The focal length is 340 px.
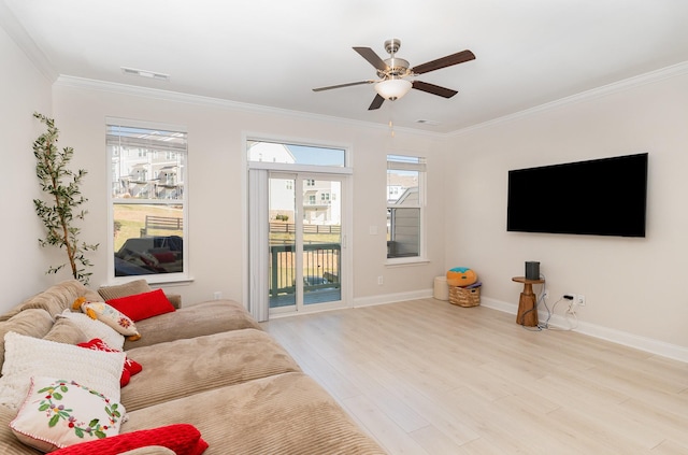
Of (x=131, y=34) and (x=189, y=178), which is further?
(x=189, y=178)

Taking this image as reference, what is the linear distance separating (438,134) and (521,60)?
2.71 m

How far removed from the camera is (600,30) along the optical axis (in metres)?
2.67

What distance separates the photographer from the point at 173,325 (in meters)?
2.87

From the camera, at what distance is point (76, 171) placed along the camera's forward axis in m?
3.65

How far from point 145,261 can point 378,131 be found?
3.70m

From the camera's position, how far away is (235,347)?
2.34 metres

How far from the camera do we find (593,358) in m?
3.32

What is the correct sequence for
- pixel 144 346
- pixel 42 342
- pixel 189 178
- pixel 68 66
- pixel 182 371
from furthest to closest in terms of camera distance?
pixel 189 178, pixel 68 66, pixel 144 346, pixel 182 371, pixel 42 342

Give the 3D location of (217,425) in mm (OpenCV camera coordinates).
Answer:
(-526, 824, 1437)

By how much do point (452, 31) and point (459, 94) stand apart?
1.42m

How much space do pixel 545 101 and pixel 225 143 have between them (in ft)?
13.2

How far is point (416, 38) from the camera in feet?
9.11

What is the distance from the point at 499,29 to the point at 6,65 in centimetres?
371

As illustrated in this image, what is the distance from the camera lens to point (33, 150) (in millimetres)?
3053

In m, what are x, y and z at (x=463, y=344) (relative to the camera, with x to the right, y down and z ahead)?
(1.29, 1.26, 3.70)

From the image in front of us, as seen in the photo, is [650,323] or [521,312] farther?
[521,312]

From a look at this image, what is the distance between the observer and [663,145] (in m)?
3.42

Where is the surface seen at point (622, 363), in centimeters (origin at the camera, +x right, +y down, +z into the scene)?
(261, 127, 323)

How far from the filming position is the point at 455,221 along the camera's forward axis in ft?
19.2

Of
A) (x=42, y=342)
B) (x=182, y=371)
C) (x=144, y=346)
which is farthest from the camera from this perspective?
(x=144, y=346)

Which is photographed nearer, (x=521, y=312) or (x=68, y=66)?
(x=68, y=66)

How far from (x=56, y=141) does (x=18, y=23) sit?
1.25 metres
